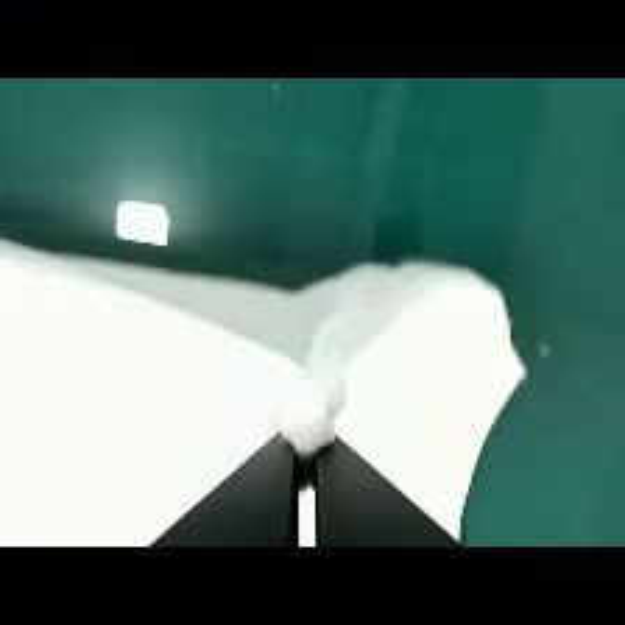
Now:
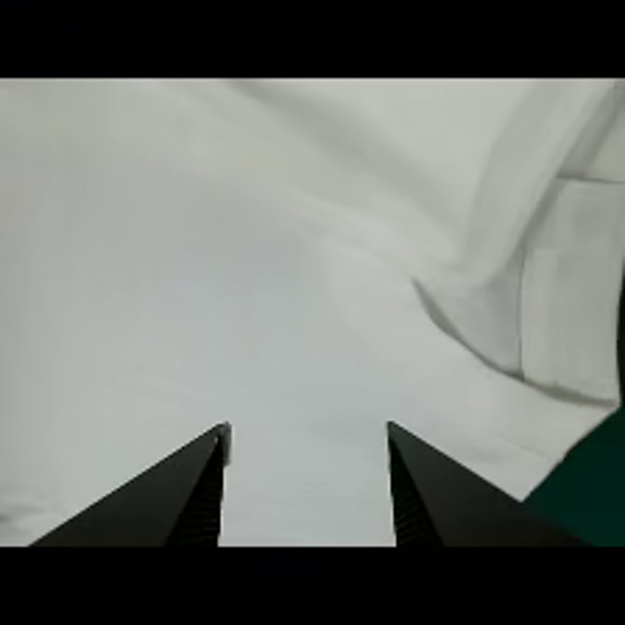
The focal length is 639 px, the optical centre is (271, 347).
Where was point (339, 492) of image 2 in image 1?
out of view
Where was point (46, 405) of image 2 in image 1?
out of view
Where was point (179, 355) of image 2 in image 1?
out of view
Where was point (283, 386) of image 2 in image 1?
out of view
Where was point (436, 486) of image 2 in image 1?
on the gripper
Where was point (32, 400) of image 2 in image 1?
out of view
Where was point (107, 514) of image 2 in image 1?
on the gripper
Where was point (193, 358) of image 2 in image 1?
out of view
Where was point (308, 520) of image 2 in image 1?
out of view
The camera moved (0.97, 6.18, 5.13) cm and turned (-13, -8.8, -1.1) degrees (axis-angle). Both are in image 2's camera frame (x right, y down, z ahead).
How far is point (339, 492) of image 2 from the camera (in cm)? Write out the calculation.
In image 1: out of view, so can't triangulate
Depth by eye ≈ 31.6 cm
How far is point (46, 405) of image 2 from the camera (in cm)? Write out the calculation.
In image 1: out of view, so can't triangulate
Depth by eye ≈ 34.7 cm
